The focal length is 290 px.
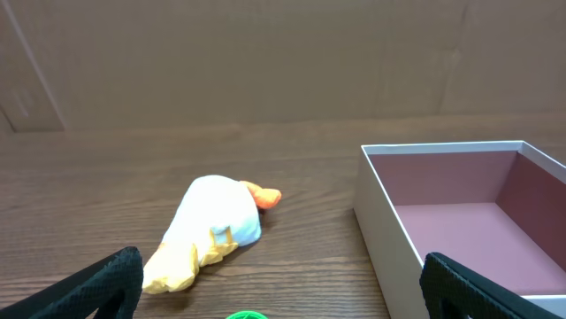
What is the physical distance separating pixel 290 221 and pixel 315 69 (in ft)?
1.096

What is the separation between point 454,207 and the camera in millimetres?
365

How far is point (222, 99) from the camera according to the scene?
0.584 meters

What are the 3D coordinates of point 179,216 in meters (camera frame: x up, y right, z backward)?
(-0.056, -0.104, -0.286)

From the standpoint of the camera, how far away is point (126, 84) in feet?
1.825

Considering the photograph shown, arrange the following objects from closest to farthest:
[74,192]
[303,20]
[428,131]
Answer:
1. [74,192]
2. [303,20]
3. [428,131]

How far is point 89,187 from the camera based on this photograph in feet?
1.396

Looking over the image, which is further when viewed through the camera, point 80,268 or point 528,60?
point 528,60

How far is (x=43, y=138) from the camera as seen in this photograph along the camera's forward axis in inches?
22.51

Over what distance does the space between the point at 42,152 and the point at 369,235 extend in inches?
22.94

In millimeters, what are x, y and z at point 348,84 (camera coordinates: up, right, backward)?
(155, 132, -585)

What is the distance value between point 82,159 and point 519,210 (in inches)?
25.80

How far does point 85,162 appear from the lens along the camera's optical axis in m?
0.490

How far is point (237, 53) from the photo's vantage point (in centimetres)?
53.9

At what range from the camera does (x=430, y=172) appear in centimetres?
34.8

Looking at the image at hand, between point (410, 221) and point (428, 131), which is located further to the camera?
point (428, 131)

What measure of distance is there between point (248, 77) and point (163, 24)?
174 mm
